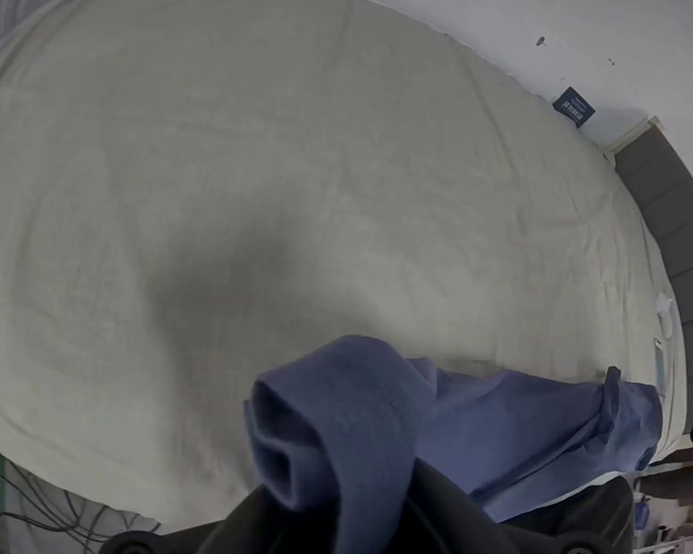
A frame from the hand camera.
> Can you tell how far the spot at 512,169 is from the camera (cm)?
The camera is 43.5 centimetres from the spot at 512,169.
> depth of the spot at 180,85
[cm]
About 27.3 centimetres.
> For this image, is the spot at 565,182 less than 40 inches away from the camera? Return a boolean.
true
